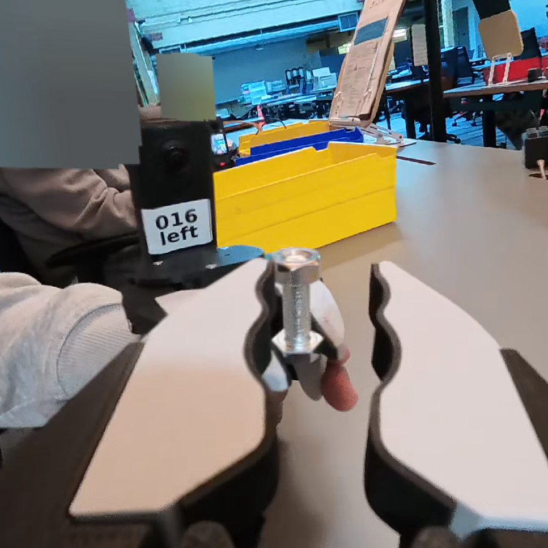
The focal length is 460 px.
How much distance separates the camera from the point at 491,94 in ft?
8.451

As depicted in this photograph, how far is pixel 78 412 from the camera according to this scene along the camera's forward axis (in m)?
0.082

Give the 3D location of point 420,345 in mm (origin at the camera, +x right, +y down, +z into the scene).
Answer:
(31, 15, 92)

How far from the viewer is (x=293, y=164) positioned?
777 mm

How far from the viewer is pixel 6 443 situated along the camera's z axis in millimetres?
403

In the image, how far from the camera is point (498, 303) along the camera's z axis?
0.375 m

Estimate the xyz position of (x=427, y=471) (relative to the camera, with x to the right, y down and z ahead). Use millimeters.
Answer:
(24, 30, 67)

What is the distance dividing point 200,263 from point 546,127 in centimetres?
74.2

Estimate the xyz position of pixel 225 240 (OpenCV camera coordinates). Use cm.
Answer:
(-5.5, -3.9, 56.2)

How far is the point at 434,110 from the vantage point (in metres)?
1.675

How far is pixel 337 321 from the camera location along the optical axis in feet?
0.591

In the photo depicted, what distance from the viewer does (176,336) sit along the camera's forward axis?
0.099 m

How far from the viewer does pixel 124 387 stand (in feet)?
0.285
